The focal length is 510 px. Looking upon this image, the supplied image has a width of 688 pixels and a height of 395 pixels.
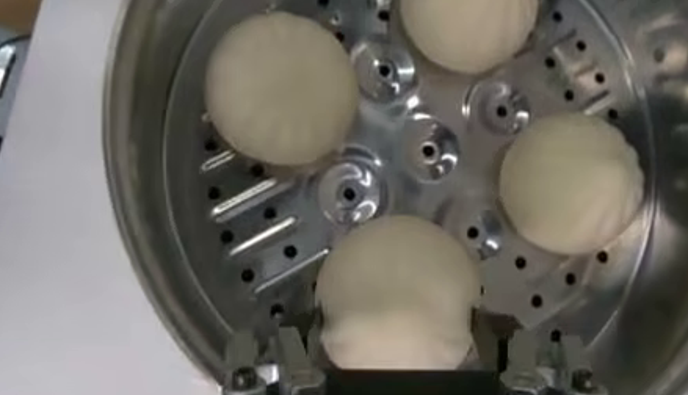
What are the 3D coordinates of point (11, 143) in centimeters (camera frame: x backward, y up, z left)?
(-40.7, 4.2, 25.5)

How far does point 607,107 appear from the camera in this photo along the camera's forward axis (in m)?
0.286

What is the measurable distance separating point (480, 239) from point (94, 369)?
11.84 inches

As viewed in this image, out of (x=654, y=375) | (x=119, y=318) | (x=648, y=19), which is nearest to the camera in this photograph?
(x=654, y=375)

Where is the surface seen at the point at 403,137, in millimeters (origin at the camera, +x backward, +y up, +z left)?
(-280, 33, -33)

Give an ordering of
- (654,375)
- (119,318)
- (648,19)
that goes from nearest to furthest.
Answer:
(654,375), (648,19), (119,318)

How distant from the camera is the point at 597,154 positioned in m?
0.240

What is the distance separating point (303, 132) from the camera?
0.793ft

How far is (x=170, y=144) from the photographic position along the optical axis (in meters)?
0.265

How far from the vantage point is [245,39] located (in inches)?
9.46

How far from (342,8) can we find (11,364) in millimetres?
344

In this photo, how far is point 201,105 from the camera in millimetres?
275

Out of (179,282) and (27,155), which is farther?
(27,155)

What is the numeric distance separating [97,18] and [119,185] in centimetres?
28.7

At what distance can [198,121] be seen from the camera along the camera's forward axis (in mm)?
274

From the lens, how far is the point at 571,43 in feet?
0.962

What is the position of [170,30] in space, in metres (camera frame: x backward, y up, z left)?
(-0.246, 0.079, 0.082)

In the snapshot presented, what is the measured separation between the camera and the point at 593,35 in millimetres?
293

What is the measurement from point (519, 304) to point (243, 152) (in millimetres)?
168

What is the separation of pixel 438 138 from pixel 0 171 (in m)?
0.337

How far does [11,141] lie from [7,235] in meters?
0.072

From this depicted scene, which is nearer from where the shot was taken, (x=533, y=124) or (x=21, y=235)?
(x=533, y=124)

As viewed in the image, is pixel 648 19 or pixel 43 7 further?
pixel 43 7
